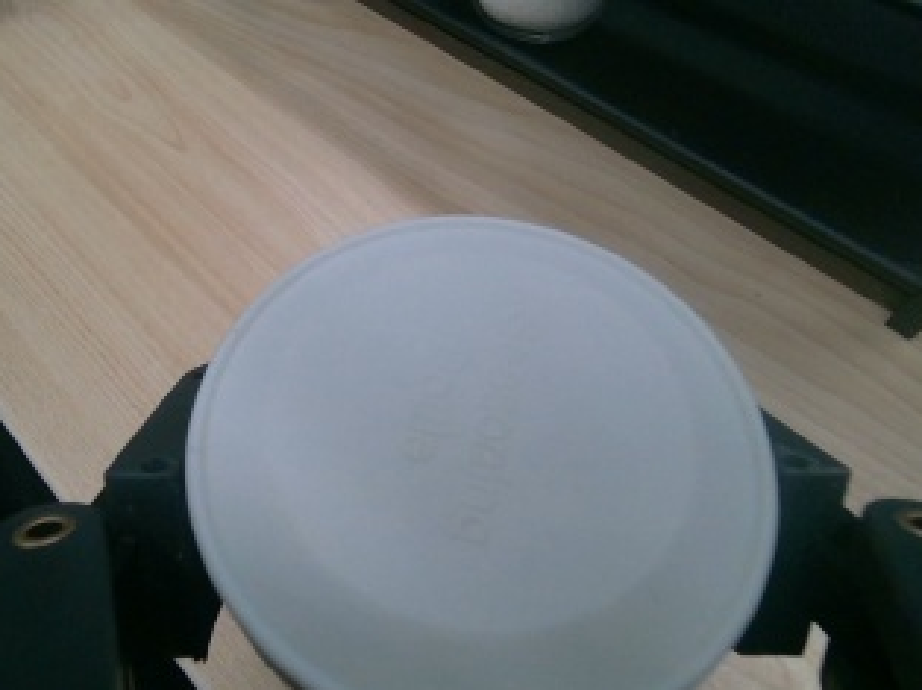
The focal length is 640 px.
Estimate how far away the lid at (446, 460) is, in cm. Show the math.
True size ≈ 6.5 cm
Opposite edges: (186, 460), (773, 460)
Size in the image = 773 - 186 = 587 px
Distance from the camera = focal length * true size / size in the image = 640 * 6.5 / 587 = 7.1 cm
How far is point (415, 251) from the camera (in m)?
0.09
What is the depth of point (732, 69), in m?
0.29
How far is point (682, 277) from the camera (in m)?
0.24
